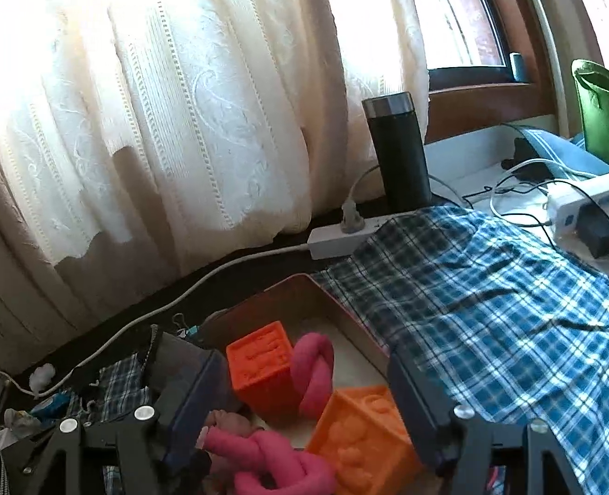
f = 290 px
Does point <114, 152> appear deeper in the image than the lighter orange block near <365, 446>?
Yes
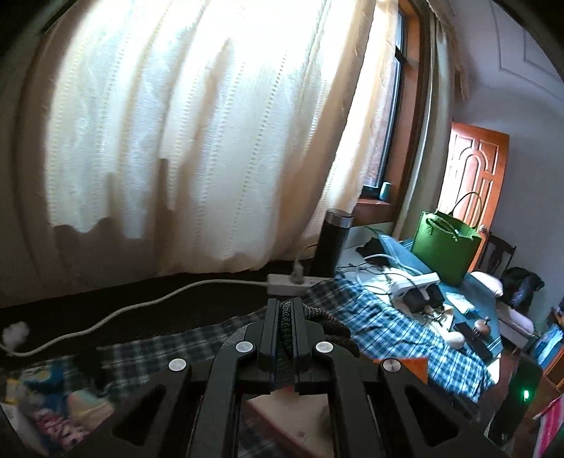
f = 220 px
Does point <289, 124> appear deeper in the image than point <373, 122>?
No
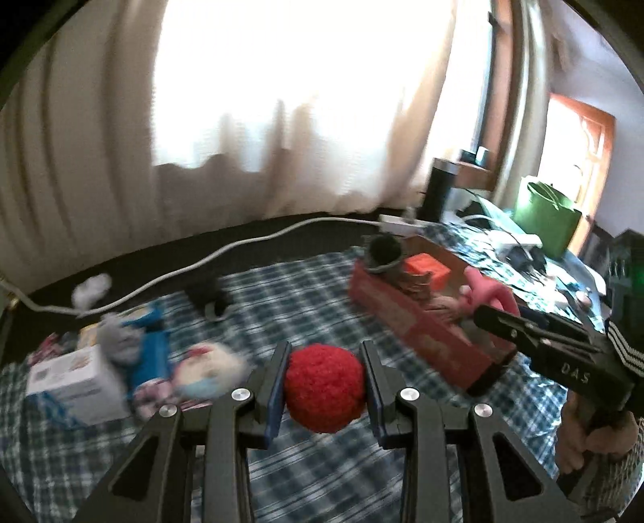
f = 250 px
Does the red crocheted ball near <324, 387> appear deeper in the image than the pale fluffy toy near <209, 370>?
No
